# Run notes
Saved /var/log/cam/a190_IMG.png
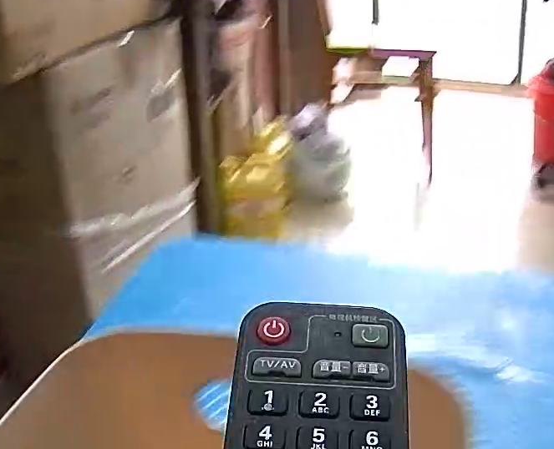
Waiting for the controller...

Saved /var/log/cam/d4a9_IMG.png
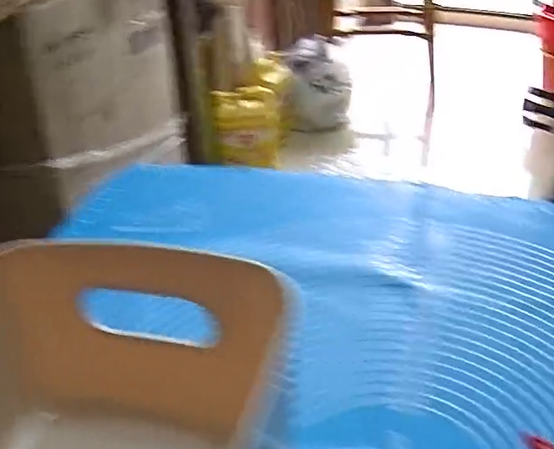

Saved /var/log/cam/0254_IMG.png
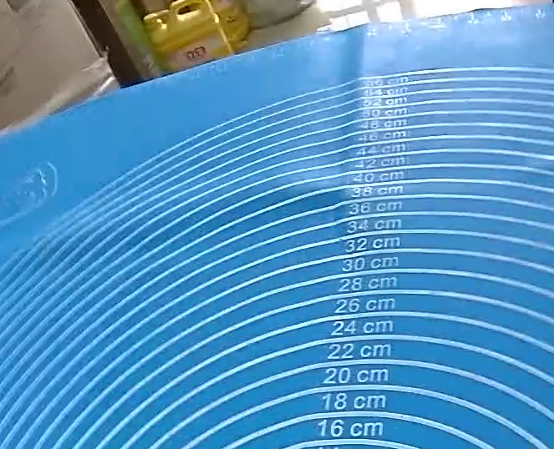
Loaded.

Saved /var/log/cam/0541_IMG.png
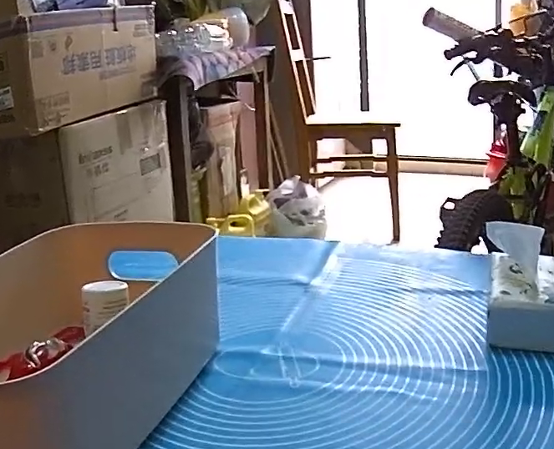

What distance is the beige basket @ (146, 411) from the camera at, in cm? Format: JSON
{"estimate_cm": 44}
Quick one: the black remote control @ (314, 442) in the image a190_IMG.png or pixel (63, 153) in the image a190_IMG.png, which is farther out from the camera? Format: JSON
{"estimate": "pixel (63, 153) in the image a190_IMG.png"}
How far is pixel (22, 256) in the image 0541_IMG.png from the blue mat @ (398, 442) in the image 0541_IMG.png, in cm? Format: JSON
{"estimate_cm": 39}
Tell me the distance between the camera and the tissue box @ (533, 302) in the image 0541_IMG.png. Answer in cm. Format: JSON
{"estimate_cm": 53}
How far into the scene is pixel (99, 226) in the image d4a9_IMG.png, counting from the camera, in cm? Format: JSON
{"estimate_cm": 57}
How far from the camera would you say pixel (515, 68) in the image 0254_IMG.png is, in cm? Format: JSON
{"estimate_cm": 29}
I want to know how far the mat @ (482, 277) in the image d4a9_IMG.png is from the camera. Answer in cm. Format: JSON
{"estimate_cm": 46}
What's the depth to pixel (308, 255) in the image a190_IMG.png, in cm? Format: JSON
{"estimate_cm": 60}
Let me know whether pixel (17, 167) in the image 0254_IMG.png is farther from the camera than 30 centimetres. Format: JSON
{"estimate": true}
